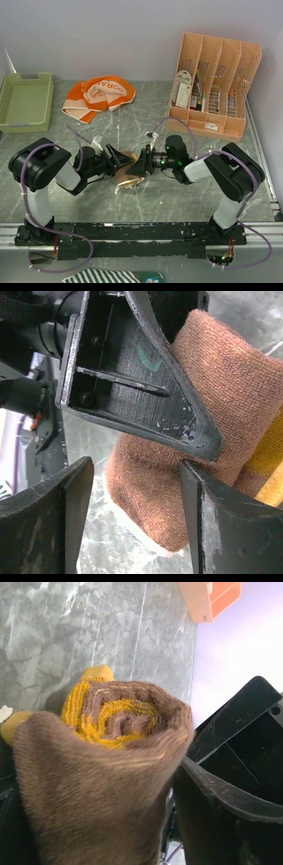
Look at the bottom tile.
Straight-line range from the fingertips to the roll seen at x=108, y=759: 6.6 cm.
